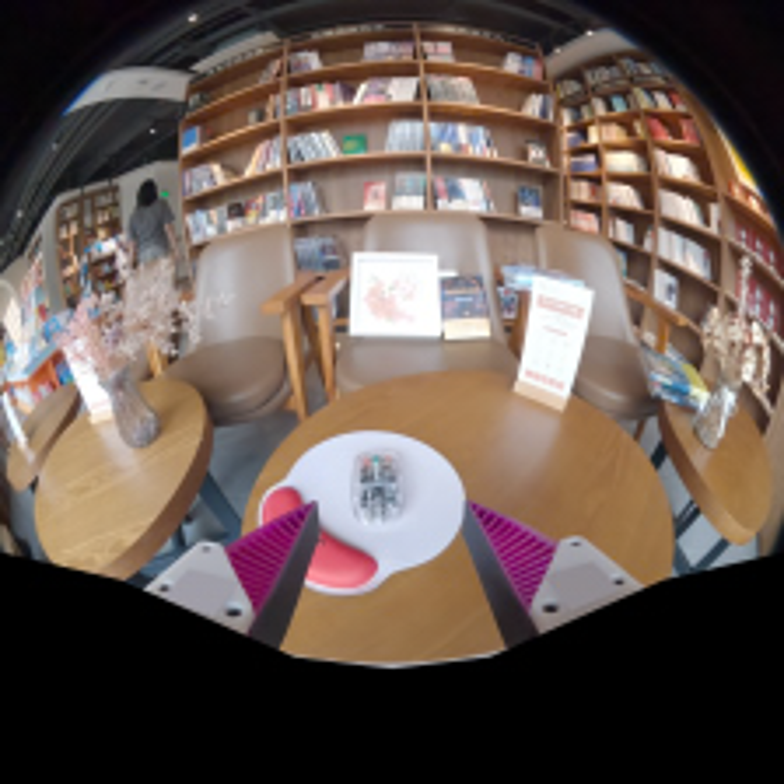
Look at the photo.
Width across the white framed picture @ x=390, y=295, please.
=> approximately 0.282 metres
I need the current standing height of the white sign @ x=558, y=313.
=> approximately 0.208 metres
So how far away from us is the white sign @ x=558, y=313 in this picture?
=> approximately 0.438 metres
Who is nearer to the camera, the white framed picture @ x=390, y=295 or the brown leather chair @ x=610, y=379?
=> the brown leather chair
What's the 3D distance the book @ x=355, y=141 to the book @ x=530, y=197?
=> approximately 1.240 metres
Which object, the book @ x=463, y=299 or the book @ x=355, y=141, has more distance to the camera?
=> the book @ x=355, y=141
